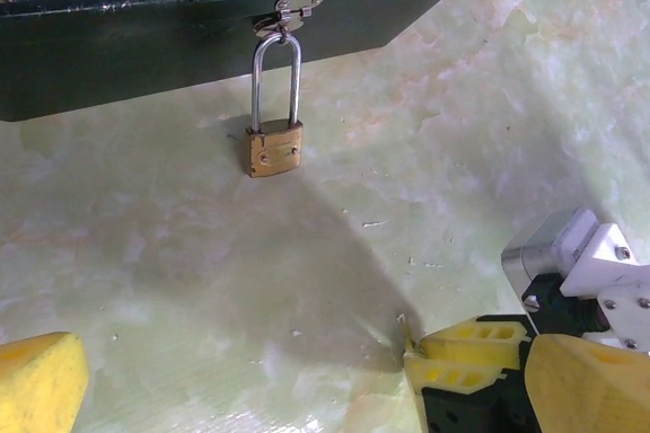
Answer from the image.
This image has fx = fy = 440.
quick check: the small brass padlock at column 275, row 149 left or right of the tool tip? left
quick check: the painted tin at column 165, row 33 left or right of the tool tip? left
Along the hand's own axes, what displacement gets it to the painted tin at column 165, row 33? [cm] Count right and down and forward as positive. -5.3, -4.4, 10.1
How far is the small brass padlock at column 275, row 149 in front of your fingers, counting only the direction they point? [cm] 13.7
